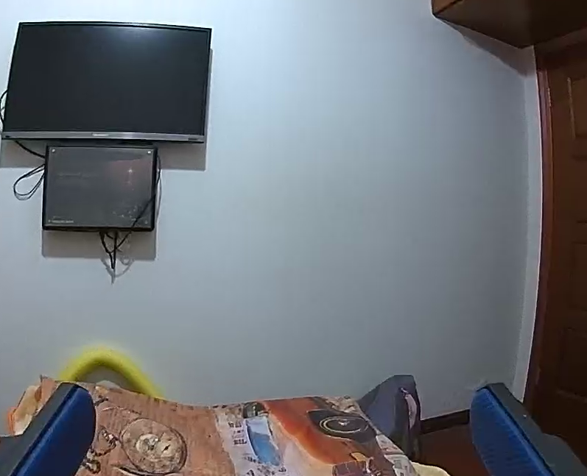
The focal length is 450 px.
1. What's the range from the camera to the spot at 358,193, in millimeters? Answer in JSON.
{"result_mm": 1835}
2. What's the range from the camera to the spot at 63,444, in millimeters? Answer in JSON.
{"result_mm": 92}
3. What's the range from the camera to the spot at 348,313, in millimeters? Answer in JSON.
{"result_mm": 1830}
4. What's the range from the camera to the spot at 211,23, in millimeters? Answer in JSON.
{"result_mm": 1606}
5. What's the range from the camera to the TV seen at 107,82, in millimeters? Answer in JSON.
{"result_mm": 1409}
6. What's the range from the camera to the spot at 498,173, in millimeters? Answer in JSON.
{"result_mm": 2128}
